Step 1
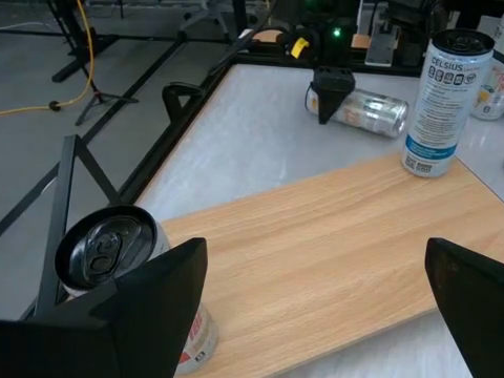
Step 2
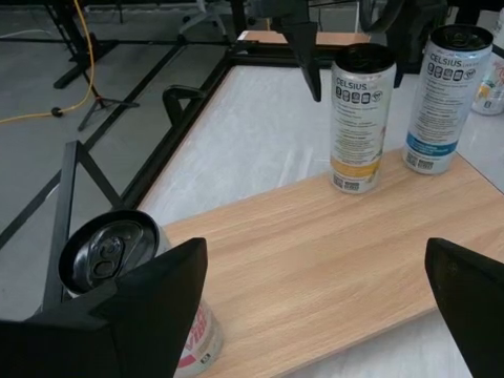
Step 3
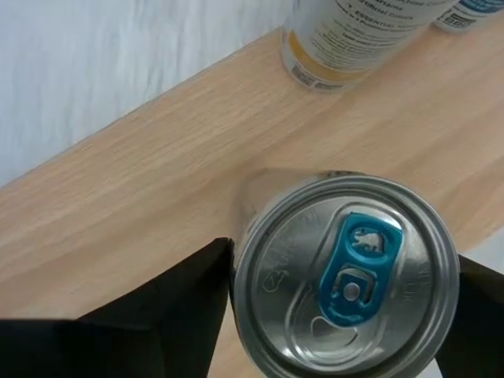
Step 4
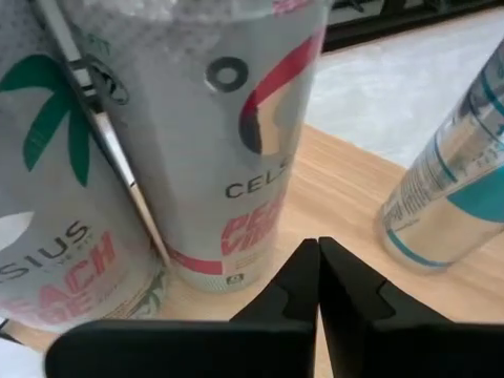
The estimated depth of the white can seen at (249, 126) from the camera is 7.3 centimetres.
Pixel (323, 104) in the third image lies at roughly 21.9 centimetres from the camera.
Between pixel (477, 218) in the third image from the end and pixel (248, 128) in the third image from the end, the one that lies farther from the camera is pixel (248, 128) in the third image from the end.
